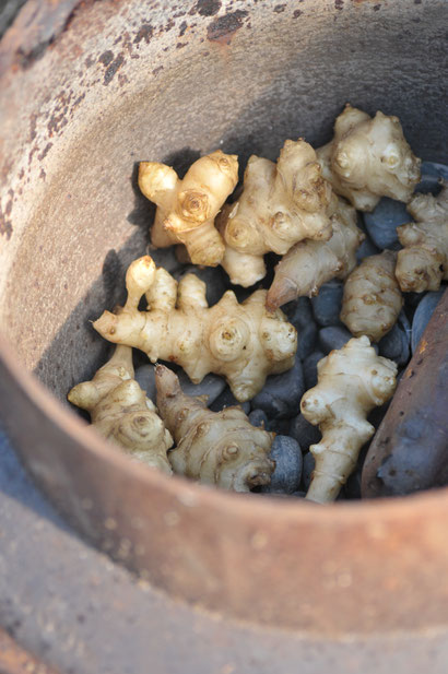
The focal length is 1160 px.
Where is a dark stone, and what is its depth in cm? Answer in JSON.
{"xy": [282, 393], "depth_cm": 56.1}
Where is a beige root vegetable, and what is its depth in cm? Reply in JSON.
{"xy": [201, 330], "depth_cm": 55.0}
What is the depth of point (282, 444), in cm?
53.6
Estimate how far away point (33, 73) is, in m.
0.455
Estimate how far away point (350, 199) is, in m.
0.591
